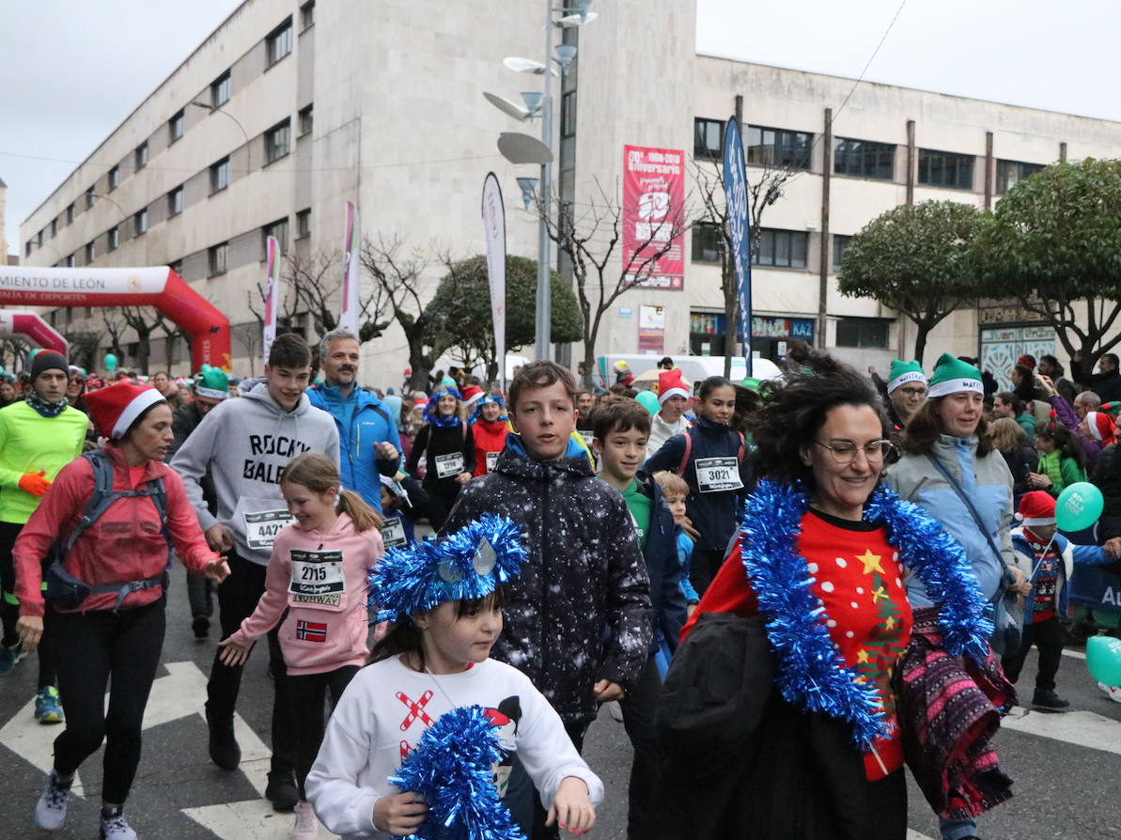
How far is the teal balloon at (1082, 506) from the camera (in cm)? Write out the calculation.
Edge pixels: (1079, 481), (1079, 531)
Real span ≈ 28.0 cm
Span in the image = 531 - 481 = 50 px
Focal length ≈ 1170 px
Depth = focal length * real span / span in the image = 1170 * 28.0 / 50 = 655.2 cm
